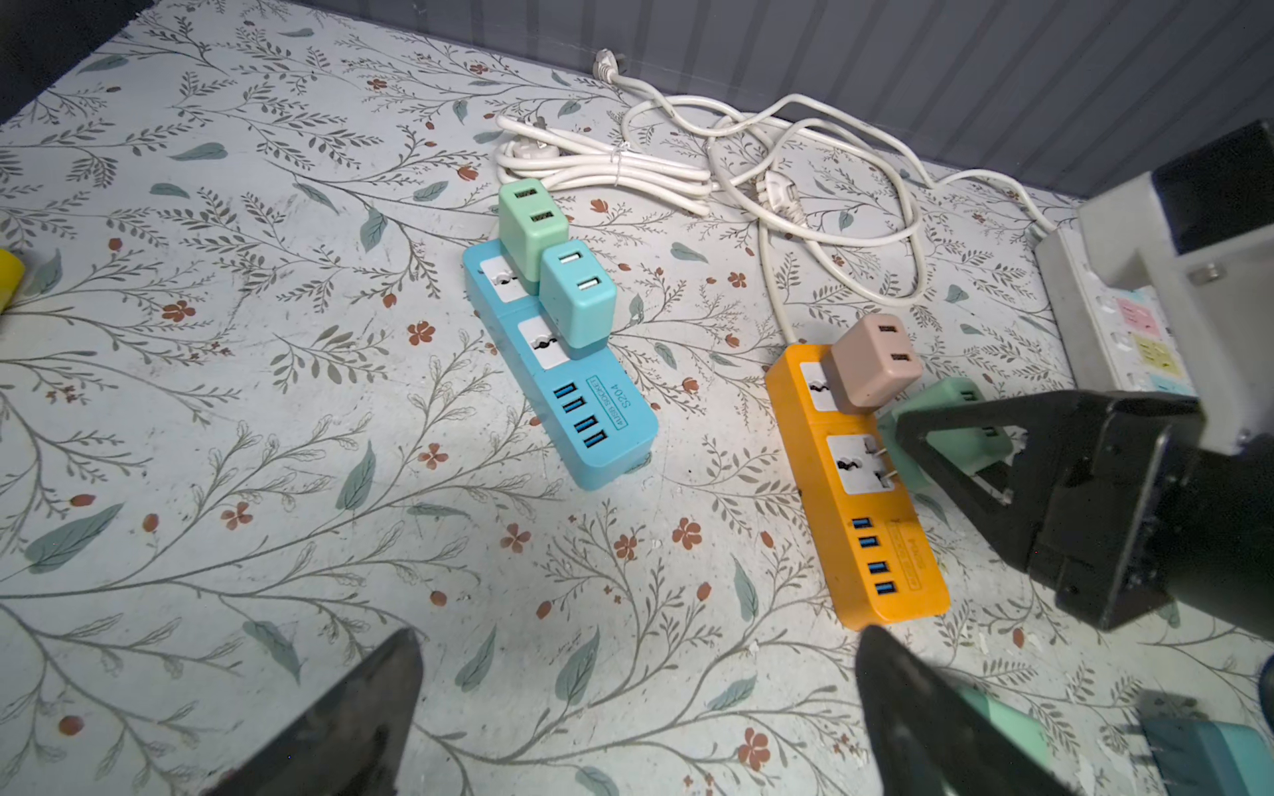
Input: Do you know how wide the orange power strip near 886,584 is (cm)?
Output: 5.3
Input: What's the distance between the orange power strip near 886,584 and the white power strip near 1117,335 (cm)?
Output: 34.0
